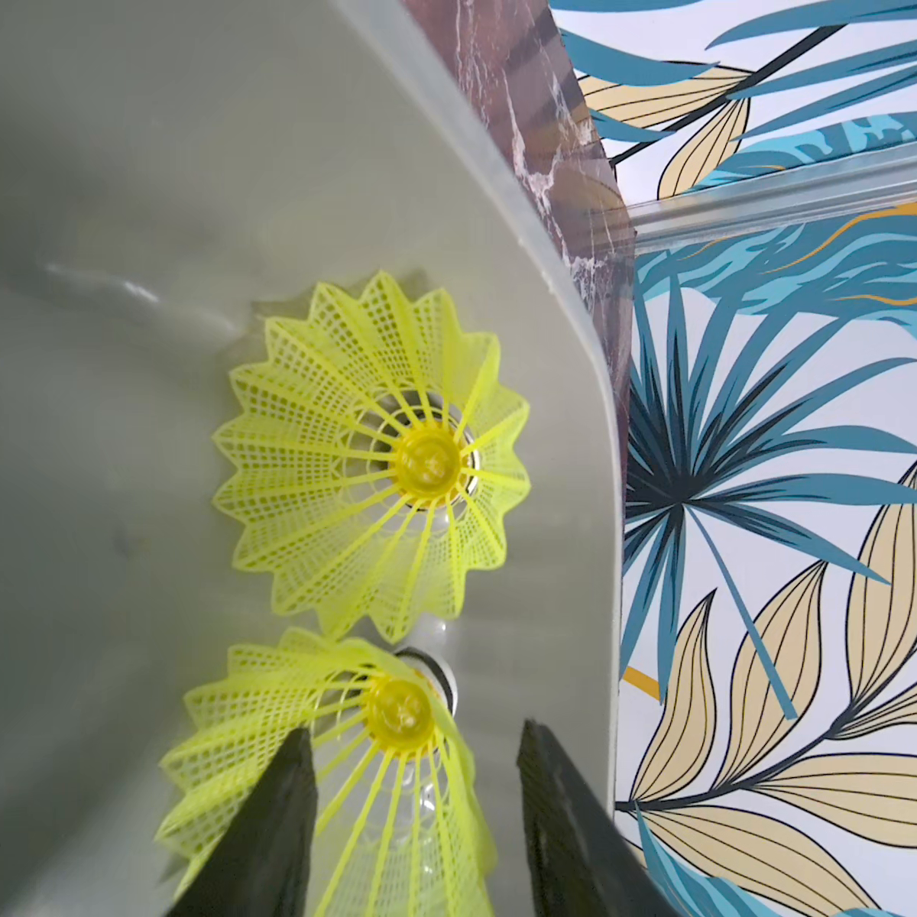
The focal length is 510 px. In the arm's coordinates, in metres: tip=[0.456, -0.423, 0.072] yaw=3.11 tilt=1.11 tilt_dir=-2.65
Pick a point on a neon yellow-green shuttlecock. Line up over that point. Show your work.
Neon yellow-green shuttlecock: at (325, 504)
Where the gripper would land: (281, 702)
Offset right in the image ≈ 0.012 m
Offset up in the image ≈ 0.039 m
Image right, in the arm's axes = (cos(yaw), sin(yaw)) = (cos(3.11), sin(3.11)) = (-1.000, 0.032)
Image up, in the arm's axes = (-sin(yaw), cos(yaw)) = (-0.032, -1.000)
Move = offset right × image right + offset up × image up = 0.012 × (-1.000, 0.032) + 0.039 × (-0.032, -1.000) = (-0.013, -0.039) m
New position = tip + move = (0.456, -0.423) + (-0.013, -0.039) = (0.443, -0.462) m
Distance to move = √((-0.013)² + (-0.039)²) = 0.041 m
Already lined up (within 0.02 m)? 0.041 ≥ 0.02, so no
